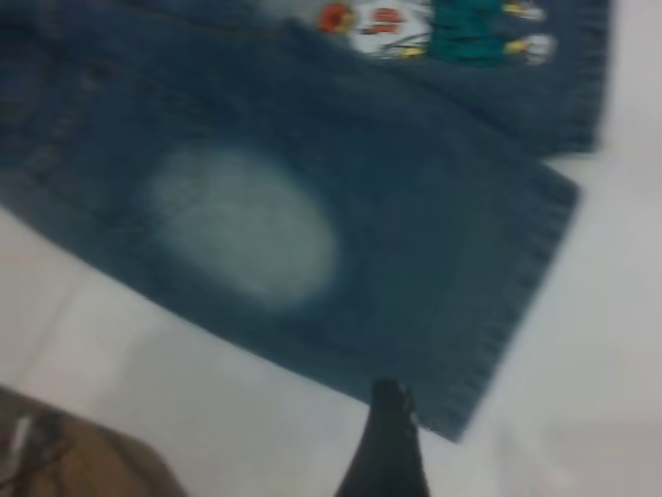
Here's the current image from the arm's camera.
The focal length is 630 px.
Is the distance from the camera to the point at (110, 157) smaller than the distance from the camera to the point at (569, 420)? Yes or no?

No.

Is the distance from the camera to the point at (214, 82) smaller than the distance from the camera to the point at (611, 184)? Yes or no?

No.

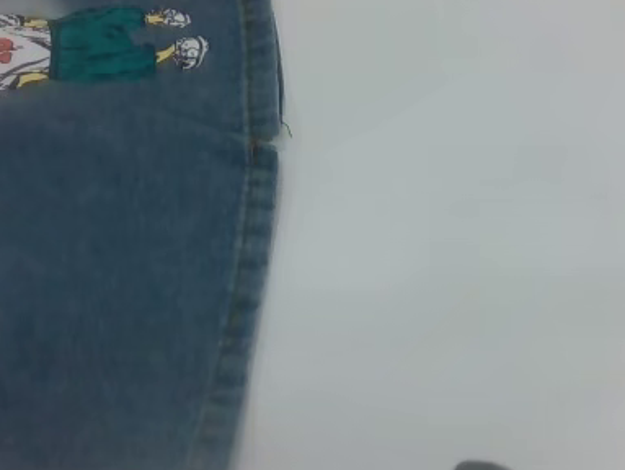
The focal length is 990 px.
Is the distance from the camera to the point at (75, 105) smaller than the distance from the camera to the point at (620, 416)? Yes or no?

No.

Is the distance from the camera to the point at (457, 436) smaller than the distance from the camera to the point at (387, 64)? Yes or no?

Yes.

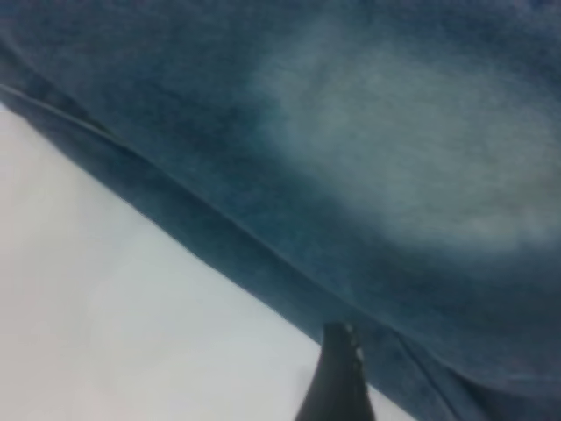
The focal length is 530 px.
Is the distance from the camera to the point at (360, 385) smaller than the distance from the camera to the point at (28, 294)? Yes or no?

Yes.

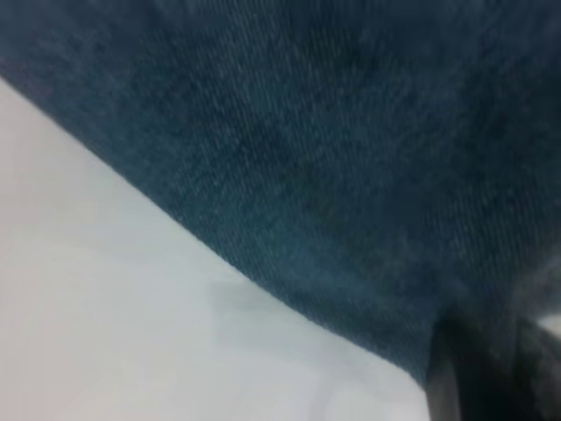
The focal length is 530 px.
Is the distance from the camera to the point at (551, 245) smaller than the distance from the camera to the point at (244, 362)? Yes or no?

Yes.

